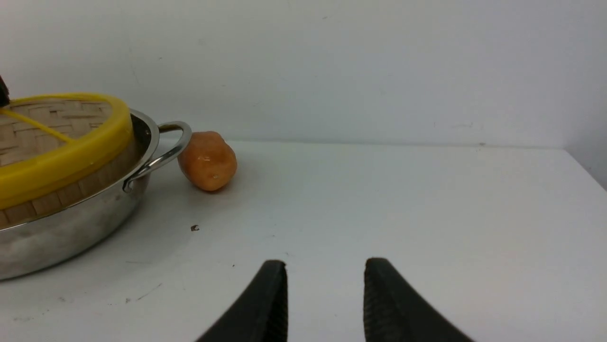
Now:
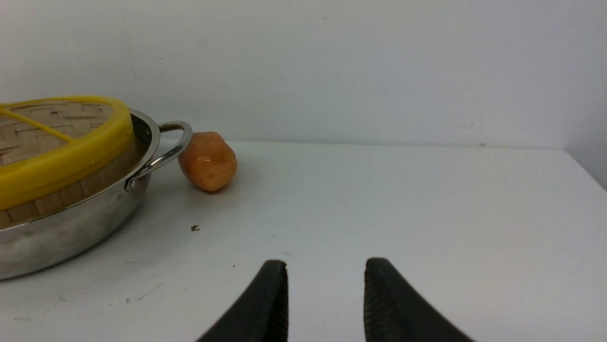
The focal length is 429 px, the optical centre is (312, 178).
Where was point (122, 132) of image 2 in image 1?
[121, 132]
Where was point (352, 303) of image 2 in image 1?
[351, 304]
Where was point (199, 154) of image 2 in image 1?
[199, 153]
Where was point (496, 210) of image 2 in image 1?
[496, 210]
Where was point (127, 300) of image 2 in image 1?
[126, 301]
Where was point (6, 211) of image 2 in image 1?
[4, 211]
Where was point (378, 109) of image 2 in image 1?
[378, 108]
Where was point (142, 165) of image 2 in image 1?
[140, 165]
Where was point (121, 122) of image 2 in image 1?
[121, 122]
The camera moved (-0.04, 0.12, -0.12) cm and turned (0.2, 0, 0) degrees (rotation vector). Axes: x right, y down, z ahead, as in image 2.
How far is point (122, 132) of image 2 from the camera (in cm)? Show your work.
Match in image 1: (121, 132)
Lens distortion: small
Without the rotation = (121, 132) rotated by (-0.2, 0, 0) degrees = (121, 134)
Parallax in y = 134 − 132 = 2 px, too small to triangulate
Depth ≈ 40.5 cm
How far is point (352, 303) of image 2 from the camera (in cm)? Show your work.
Match in image 1: (351, 304)
Lens distortion: small
Without the rotation = (351, 304) rotated by (-0.2, 0, 0) degrees = (351, 306)
Parallax in y = 306 − 303 = 3 px, too small to triangulate
Depth ≈ 33.9 cm
